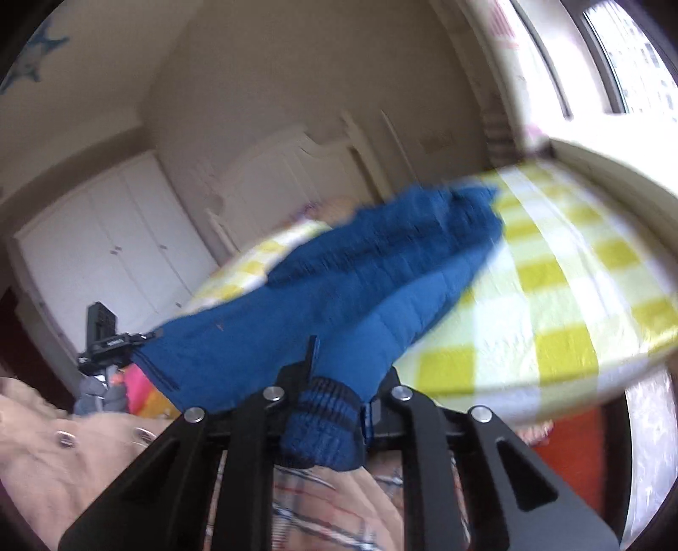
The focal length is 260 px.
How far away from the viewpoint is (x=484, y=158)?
1.090 metres

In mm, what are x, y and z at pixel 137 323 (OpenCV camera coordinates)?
(-1744, 368, 1781)

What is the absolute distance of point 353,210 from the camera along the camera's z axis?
1.466m

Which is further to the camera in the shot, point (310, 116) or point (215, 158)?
point (215, 158)

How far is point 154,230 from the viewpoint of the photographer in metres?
2.021

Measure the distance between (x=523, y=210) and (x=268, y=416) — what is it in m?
0.482

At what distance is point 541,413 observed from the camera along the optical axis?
145 mm

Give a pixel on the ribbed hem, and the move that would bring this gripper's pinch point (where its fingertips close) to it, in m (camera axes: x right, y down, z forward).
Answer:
(322, 428), offset (-0.006, 0.008, -0.059)

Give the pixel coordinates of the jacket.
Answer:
[360, 288]

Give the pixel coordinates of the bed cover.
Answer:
(572, 297)

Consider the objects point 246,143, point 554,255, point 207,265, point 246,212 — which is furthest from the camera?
point 207,265

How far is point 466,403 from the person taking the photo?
0.181 meters

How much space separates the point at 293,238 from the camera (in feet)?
2.964

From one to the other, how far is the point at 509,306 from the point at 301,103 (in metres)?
1.571

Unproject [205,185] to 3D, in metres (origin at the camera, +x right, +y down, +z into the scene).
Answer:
(-1.165, -0.831, 2.000)

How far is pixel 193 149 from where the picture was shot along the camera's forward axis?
1817 mm

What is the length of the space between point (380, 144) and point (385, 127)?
0.339 ft

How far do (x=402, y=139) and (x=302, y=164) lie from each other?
633mm

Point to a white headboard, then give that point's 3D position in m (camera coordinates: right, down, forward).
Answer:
[297, 170], at (-0.259, -0.698, 1.557)

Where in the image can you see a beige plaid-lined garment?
(85,458)

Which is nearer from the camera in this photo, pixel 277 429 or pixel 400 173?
pixel 277 429

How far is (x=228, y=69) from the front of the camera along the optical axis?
1.308 m
